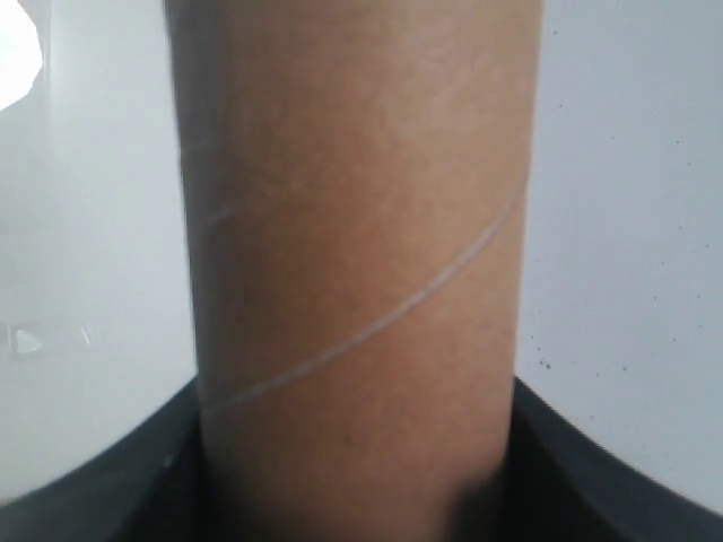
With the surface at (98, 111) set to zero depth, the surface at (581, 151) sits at -4.6 inches.
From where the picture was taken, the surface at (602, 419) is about 24.6 inches away.
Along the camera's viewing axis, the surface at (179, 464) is 3.0 inches out.
